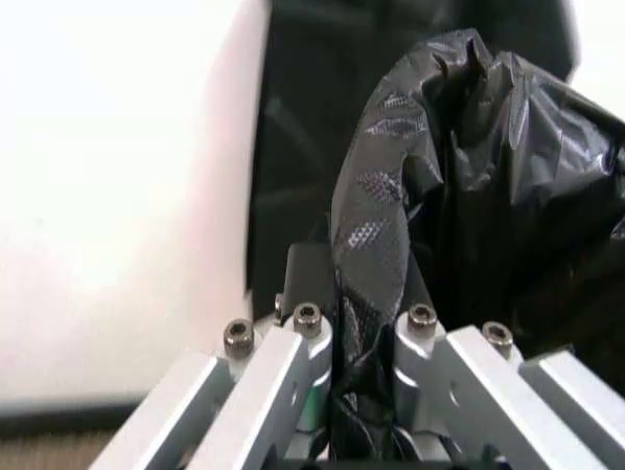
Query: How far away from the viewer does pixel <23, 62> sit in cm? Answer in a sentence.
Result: From the lens, pixel <23, 62> is about 26.8 cm away.
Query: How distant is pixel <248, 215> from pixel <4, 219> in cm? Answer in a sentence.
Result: The estimated distance from pixel <248, 215> to pixel <4, 219> is 22.8 cm.
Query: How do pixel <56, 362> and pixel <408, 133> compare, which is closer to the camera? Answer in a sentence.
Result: Checking pixel <56, 362> against pixel <408, 133>, the one with less depth is pixel <408, 133>.
